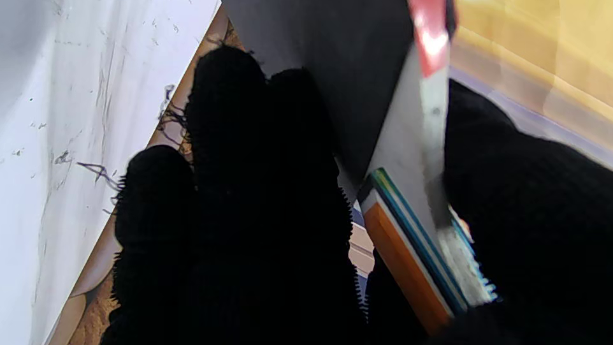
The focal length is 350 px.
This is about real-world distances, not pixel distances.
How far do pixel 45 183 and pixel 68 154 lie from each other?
1.08 inches

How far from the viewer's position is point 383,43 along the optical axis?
0.063 metres

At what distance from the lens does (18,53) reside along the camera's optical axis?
7.75 inches

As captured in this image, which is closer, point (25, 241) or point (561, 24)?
point (25, 241)

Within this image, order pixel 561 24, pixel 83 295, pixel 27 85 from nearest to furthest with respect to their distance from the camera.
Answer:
pixel 27 85
pixel 561 24
pixel 83 295

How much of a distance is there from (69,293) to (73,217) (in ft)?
0.425

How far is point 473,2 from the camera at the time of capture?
1.639 feet

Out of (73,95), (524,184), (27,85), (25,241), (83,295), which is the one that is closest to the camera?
(524,184)

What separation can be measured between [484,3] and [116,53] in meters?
0.493

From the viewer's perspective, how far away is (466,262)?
77 millimetres

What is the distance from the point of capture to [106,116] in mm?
309

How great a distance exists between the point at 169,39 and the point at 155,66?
0.029m

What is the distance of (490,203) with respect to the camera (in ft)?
0.204

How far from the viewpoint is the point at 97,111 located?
29.4 centimetres

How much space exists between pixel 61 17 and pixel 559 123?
60.6 centimetres

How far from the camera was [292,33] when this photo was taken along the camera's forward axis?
100mm

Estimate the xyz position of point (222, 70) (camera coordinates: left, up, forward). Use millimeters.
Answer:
(21, 25, 87)

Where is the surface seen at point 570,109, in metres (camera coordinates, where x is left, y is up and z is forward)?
(-0.398, 0.095, 0.505)

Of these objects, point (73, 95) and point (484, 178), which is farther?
point (73, 95)

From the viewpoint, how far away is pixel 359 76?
0.247 feet

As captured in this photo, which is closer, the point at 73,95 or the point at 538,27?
the point at 73,95

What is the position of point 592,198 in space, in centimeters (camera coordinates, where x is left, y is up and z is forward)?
(-4.5, -0.4, 5.3)

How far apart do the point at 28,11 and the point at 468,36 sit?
0.513 metres
